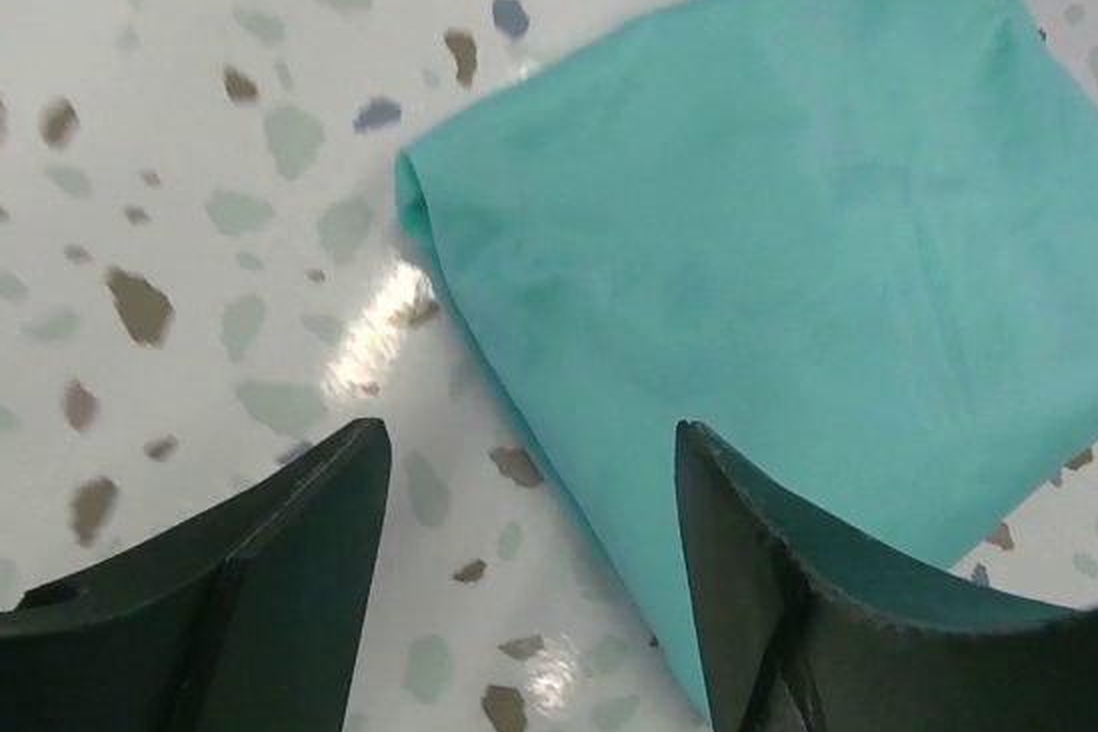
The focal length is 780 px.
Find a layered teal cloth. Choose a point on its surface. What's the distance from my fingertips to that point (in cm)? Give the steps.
Where the fingertips would meet: at (529, 437), depth ~ 14.8 cm
Layered teal cloth: at (821, 217), depth ~ 25.7 cm
Ahead = object depth - fingertip depth = 25.7 - 14.8 = 10.9 cm
Right of the fingertips ~ 9.0 cm
Down from the fingertips ~ -5.4 cm
Distance = sqrt(ahead**2 + right**2 + down**2) = sqrt(10.9**2 + 9.0**2 + (-5.4)**2) = 15.1 cm
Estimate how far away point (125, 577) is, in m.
0.08
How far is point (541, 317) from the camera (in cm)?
21.9
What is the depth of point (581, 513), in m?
0.25
